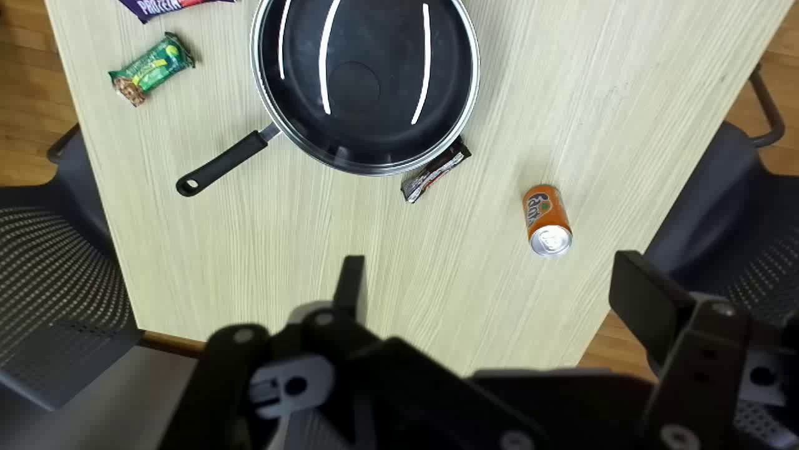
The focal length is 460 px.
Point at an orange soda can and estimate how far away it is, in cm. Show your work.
Position in the image: (549, 220)
Endpoints: (527, 227), (566, 214)
Apparent span = √((566 - 527)² + (227 - 214)²) = 41 px
Real span ≈ 5.5 cm
Distance = focal length × real span / apparent span = 460 × 5.5 / 41 = 61.7 cm
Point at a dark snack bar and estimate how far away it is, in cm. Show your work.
Position in the image: (436, 169)
Endpoints: (403, 196), (465, 145)
Apparent span = √((465 - 403)² + (196 - 145)²) = 80 px
Real span ≈ 12.1 cm
Distance = focal length × real span / apparent span = 460 × 12.1 / 80 = 69.6 cm
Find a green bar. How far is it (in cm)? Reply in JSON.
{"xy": [153, 67], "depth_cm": 62.0}
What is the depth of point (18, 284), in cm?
97.2
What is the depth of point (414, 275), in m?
0.81
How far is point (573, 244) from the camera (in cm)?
72.8
